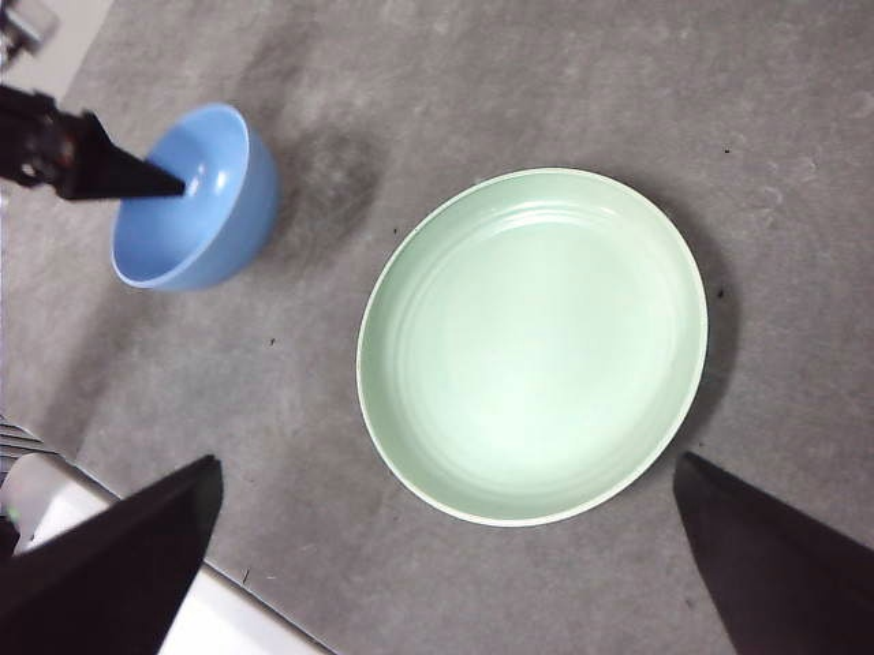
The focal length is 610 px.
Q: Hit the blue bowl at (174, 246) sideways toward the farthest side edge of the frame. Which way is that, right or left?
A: right
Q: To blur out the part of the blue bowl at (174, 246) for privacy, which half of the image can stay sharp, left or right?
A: right
